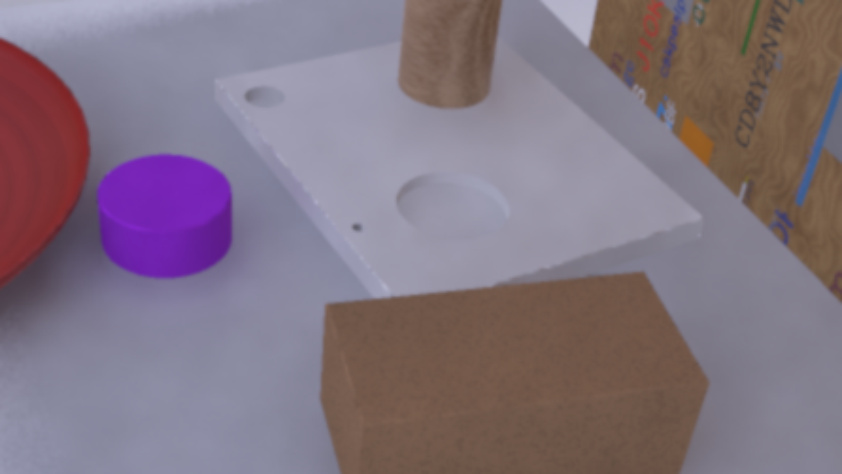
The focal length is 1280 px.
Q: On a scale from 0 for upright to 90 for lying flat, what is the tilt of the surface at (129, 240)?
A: approximately 0°
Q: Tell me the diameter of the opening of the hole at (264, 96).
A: approximately 0.020 metres
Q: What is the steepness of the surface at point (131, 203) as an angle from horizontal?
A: approximately 0°
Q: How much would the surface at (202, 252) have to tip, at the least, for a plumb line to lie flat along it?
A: approximately 0°
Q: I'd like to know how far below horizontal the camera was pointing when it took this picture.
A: approximately 38°
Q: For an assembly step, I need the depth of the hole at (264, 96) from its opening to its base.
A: approximately 0.007 metres
